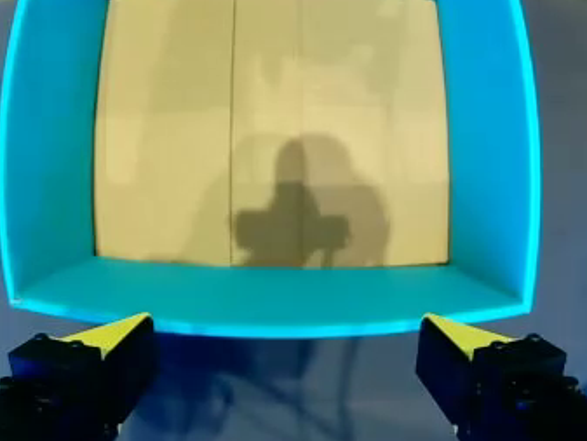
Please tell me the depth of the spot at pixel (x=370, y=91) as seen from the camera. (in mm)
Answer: 328 mm
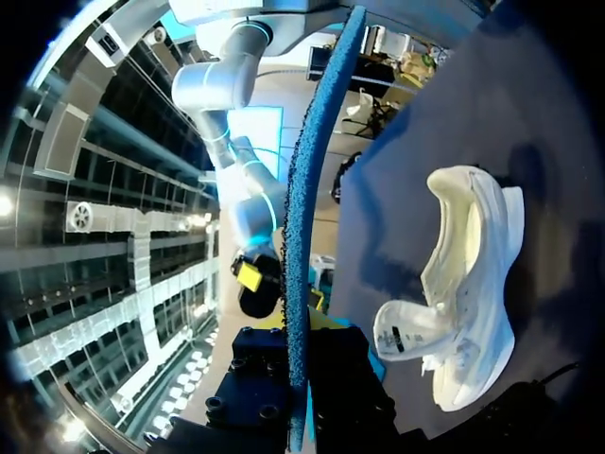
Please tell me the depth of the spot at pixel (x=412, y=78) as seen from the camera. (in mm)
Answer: 1321 mm
